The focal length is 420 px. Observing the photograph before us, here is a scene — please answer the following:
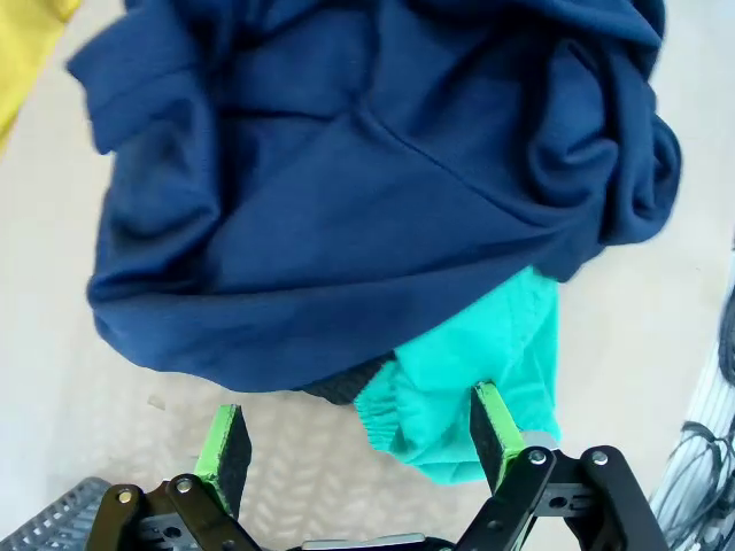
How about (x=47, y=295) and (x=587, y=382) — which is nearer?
(x=47, y=295)

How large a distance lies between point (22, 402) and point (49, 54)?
25.4cm

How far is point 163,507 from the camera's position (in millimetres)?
84

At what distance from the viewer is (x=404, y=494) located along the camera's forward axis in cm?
24.6

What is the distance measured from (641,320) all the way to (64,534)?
40.5 cm

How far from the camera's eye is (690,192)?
0.887 feet

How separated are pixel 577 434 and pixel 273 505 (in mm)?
217

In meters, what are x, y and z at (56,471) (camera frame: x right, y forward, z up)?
(-0.224, 0.216, -0.139)

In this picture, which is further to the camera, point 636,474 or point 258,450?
point 636,474

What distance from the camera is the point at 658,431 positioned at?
0.27 meters

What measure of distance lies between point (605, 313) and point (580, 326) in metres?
0.02

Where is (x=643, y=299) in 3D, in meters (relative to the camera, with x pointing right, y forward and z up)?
(0.209, 0.265, -0.015)

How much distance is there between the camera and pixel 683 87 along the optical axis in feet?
0.88

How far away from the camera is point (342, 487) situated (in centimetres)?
24.1

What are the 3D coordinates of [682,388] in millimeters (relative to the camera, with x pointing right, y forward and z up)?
(272, 275, -94)

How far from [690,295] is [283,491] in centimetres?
34.8

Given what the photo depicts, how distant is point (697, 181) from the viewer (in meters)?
0.27

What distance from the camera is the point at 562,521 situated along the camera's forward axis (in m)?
0.26

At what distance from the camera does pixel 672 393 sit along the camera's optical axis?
273 mm

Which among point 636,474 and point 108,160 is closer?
point 108,160

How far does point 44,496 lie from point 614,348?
0.44m
